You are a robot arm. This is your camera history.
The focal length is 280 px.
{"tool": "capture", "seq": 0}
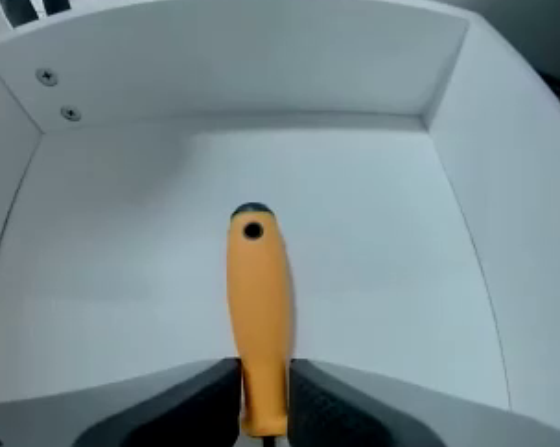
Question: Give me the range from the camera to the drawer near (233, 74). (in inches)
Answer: The drawer near (233, 74) sits about 6.4 in away.

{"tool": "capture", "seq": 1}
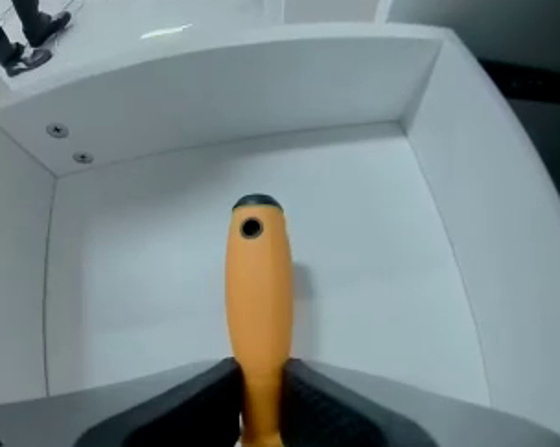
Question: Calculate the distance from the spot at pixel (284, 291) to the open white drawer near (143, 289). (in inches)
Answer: Roughly 4.4 in in a straight line.

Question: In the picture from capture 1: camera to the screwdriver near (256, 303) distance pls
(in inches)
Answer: It's about 4.0 in away.

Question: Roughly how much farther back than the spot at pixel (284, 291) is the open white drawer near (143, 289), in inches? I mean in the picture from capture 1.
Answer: By about 2.4 in.

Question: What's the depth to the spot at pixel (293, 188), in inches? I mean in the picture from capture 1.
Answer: 7.7 in, roughly.

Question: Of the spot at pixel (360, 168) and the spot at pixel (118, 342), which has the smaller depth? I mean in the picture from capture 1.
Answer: The spot at pixel (118, 342).

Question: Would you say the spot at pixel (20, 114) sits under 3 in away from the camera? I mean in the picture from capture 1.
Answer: No.

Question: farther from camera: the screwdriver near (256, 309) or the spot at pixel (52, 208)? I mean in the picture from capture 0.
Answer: The spot at pixel (52, 208), I'd say.

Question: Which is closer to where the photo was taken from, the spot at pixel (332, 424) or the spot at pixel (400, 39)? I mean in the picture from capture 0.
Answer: Going with the spot at pixel (332, 424).

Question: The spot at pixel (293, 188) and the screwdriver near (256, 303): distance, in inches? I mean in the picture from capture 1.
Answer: Just about 4.3 in.

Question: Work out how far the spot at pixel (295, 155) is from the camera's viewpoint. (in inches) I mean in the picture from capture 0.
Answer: It's about 6.7 in away.

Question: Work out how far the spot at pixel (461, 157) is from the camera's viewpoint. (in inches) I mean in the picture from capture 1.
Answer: It's about 6.3 in away.

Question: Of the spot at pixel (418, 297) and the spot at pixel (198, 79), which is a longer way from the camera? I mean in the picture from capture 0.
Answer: The spot at pixel (198, 79) sits farther back.

